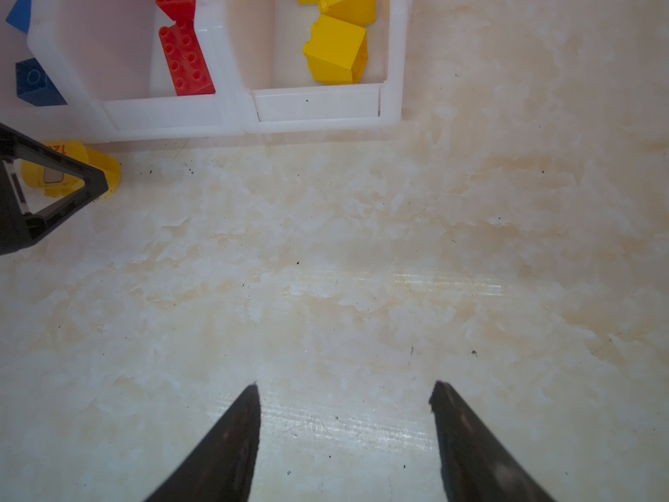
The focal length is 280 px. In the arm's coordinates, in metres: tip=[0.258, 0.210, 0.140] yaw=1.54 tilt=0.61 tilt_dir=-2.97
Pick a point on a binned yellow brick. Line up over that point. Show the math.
Binned yellow brick: at (335, 51)
Where the gripper would land: (366, 330)
Error right in the picture ≈ -0.017 m
Error up in the picture ≈ 0.196 m
Picture right, in the arm's axes = (cos(yaw), sin(yaw)) = (cos(1.54), sin(1.54)) = (0.031, 1.000)
Picture up, in the arm's axes = (-sin(yaw), cos(yaw)) = (-1.000, 0.031)
Move = error right × picture right + error up × picture up = -0.017 × (0.031, 1.000) + 0.196 × (-1.000, 0.031) = (-0.197, -0.011) m
Target = tip + move = (0.258, 0.210) + (-0.197, -0.011) = (0.061, 0.199) m
Distance to move = √((-0.197)² + (-0.011)²) = 0.197 m
Already lined up (within 0.02 m)? 0.197 ≥ 0.02, so no
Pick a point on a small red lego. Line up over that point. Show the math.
Small red lego: at (179, 40)
Where the gripper would land: (366, 330)
Error right in the picture ≈ -0.154 m
Error up in the picture ≈ 0.228 m
Picture right, in the arm's axes = (cos(yaw), sin(yaw)) = (cos(1.54), sin(1.54)) = (0.031, 1.000)
Picture up, in the arm's axes = (-sin(yaw), cos(yaw)) = (-1.000, 0.031)
Move = error right × picture right + error up × picture up = -0.154 × (0.031, 1.000) + 0.228 × (-1.000, 0.031) = (-0.233, -0.147) m
Target = tip + move = (0.258, 0.210) + (-0.233, -0.147) = (0.025, 0.063) m
Distance to move = √((-0.233)² + (-0.147)²) = 0.275 m
Already lined up (within 0.02 m)? 0.275 ≥ 0.02, so no
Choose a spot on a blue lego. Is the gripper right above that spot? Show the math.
Blue lego: at (37, 91)
Where the gripper would land: (366, 330)
Error right in the picture ≈ -0.289 m
Error up in the picture ≈ 0.196 m
Picture right, in the arm's axes = (cos(yaw), sin(yaw)) = (cos(1.54), sin(1.54)) = (0.031, 1.000)
Picture up, in the arm's axes = (-sin(yaw), cos(yaw)) = (-1.000, 0.031)
Move = error right × picture right + error up × picture up = -0.289 × (0.031, 1.000) + 0.196 × (-1.000, 0.031) = (-0.205, -0.283) m
Target = tip + move = (0.258, 0.210) + (-0.205, -0.283) = (0.053, -0.073) m
Distance to move = √((-0.205)² + (-0.283)²) = 0.349 m
Lined up (within 0.02 m)? 0.349 ≥ 0.02, so no
